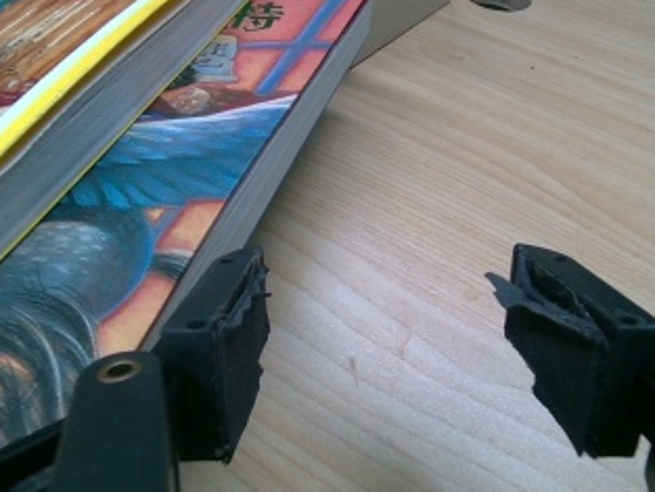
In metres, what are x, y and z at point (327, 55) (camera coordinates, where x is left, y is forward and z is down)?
(0.000, 0.163, -0.068)

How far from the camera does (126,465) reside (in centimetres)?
5.0

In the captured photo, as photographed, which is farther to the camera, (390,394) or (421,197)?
(421,197)

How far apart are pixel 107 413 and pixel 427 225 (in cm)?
15.3

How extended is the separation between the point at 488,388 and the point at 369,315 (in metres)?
0.047

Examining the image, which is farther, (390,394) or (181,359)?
(390,394)

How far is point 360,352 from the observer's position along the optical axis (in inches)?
6.11

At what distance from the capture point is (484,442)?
138 mm

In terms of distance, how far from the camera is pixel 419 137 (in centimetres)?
22.4

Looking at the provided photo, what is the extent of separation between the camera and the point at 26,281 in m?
0.109

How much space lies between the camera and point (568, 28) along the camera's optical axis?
0.968ft

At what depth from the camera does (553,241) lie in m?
0.186

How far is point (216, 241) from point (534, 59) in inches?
9.59

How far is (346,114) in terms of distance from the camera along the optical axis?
0.767 ft

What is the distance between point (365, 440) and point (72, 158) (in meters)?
0.116

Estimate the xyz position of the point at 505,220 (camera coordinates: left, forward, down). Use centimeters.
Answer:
(-7.7, 19.2, -1.1)

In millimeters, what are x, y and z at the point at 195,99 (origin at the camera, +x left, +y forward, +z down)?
(43, 150, -48)

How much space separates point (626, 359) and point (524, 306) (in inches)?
0.89

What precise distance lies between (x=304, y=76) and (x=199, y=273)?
7.6 centimetres

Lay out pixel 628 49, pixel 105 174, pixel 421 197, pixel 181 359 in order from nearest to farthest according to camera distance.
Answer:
pixel 181 359 < pixel 105 174 < pixel 421 197 < pixel 628 49

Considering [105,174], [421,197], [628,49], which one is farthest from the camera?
[628,49]

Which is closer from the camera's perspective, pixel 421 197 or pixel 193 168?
pixel 193 168

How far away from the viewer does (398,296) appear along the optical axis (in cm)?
16.9
